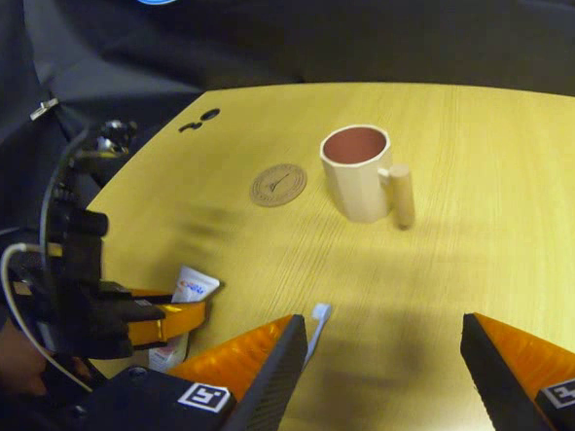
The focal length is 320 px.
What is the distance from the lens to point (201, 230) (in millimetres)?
457

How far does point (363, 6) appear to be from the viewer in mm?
414

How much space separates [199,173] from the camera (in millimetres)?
564

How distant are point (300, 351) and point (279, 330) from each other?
0.017 m

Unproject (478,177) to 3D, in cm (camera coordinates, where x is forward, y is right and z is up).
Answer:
(34.5, 24.1, 5.3)

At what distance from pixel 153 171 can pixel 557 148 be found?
2.475 ft

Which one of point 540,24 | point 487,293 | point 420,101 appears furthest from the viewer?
point 420,101

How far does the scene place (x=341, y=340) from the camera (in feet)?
0.918

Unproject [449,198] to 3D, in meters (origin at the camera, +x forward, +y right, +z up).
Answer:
(0.341, 0.193, 0.021)

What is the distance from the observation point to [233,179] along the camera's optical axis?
515 millimetres

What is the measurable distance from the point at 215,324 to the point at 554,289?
1.198ft

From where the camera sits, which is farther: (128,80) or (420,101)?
(128,80)

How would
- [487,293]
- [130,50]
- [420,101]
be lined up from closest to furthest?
[487,293] → [420,101] → [130,50]

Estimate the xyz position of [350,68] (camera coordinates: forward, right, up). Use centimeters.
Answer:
(57.3, 11.5, 34.2)

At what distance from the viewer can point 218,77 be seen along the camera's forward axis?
2.466 ft

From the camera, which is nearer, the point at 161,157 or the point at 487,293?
the point at 487,293

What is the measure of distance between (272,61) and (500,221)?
1.969 ft

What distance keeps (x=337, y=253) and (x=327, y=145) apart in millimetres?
139

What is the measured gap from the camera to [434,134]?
42.9cm

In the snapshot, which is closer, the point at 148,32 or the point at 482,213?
the point at 482,213

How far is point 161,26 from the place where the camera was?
1.992 ft

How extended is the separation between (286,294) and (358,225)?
125mm

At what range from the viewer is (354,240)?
35.3 cm
